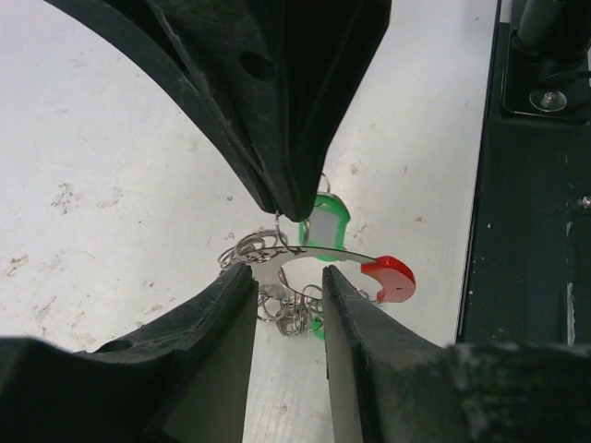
(1) Work out how much farther the point at 436,42 lies from the camera than the point at 469,321 does. Write numbers in words.
Solution: one hundred fifty-nine millimetres
(2) Work out how much farther the point at 17,158 lies from the camera than the point at 524,354 does. Write numbers in words.
Solution: three hundred seventy-four millimetres
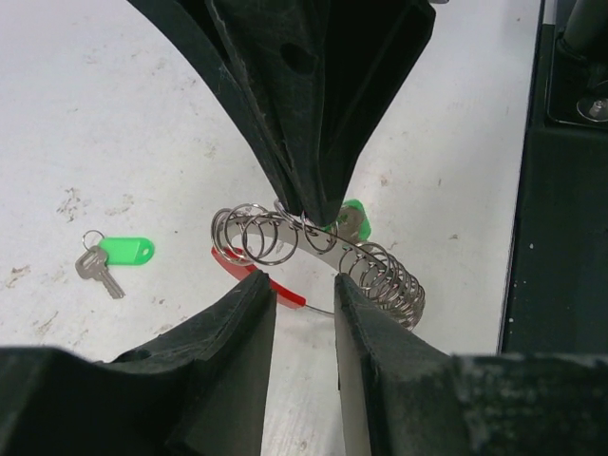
(3) Work out how much farther the point at 148,126 lies from the camera than the point at 183,243 does. Write numbers in words.
Solution: seventy-nine millimetres
(4) Work out how much farther the point at 241,163 lies from the camera than the point at 358,329 does. Write numbers in words.
Solution: two hundred sixty-five millimetres
